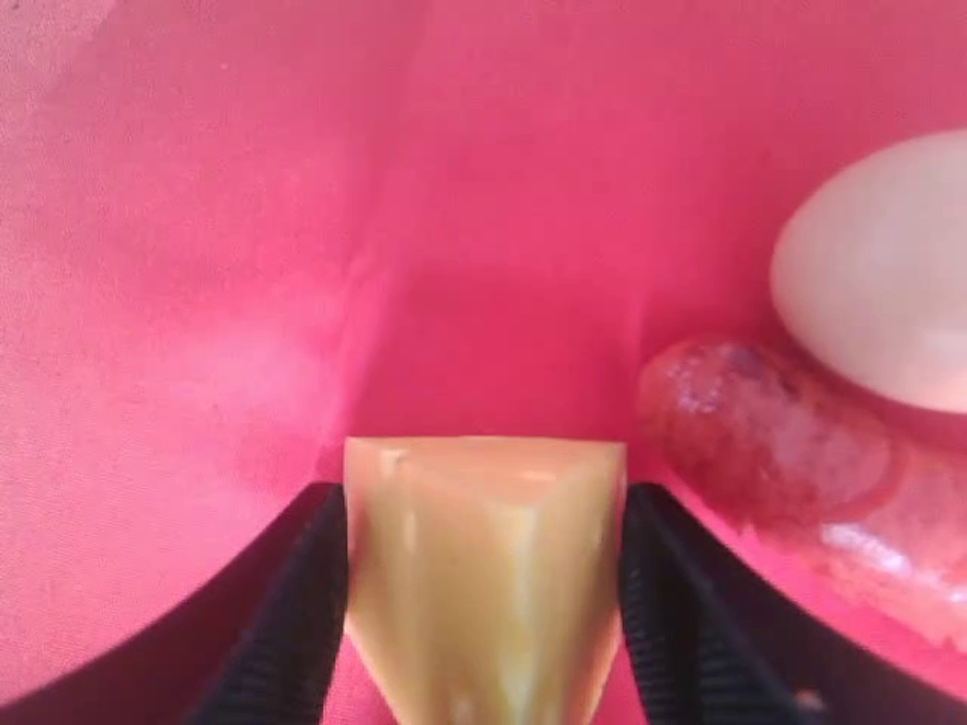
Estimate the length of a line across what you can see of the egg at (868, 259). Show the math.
True size ≈ 3.4 cm
Edge pixels: (868, 157), (868, 387)
Size in the image = 387 − 157 = 230 px
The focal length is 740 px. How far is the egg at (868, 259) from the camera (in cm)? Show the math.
Distance from the camera = focal length × true size / size in the image = 740 × 3.4 / 230 = 10.9 cm
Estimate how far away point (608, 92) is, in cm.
13.6
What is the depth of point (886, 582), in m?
0.107
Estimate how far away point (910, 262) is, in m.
0.102
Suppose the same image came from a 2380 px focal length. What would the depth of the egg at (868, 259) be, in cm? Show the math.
Distance from the camera = focal length × true size / size in the image = 2380 × 3.4 / 230 = 35.2 cm
